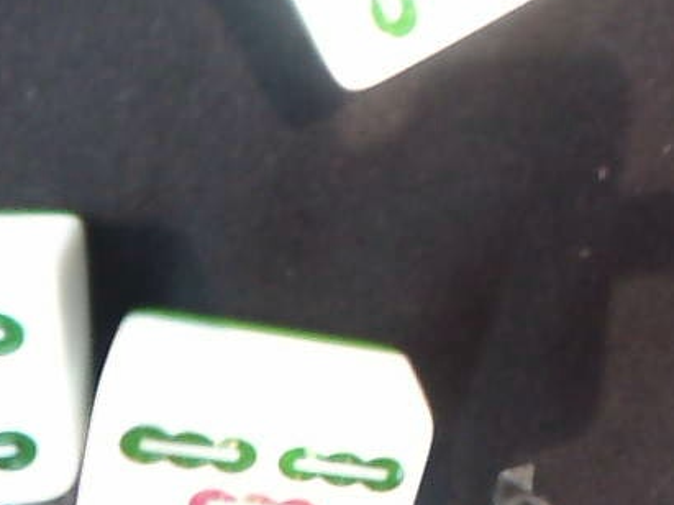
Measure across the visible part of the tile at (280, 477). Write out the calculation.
Actual size ≈ 4.6 cm
Endpoints: (86, 448), (415, 498)
Size in pixels = √((415 − 86)² + (498 − 448)²) = 333 px
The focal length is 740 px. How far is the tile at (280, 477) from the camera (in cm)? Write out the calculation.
Depth = focal length × actual size / size in pixels = 740 × 4.6 / 333 = 10.2 cm
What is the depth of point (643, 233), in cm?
12.5
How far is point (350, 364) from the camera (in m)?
0.11
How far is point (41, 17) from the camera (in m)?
0.10
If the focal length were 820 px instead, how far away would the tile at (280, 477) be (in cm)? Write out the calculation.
Depth = focal length × actual size / size in pixels = 820 × 4.6 / 333 = 11.3 cm
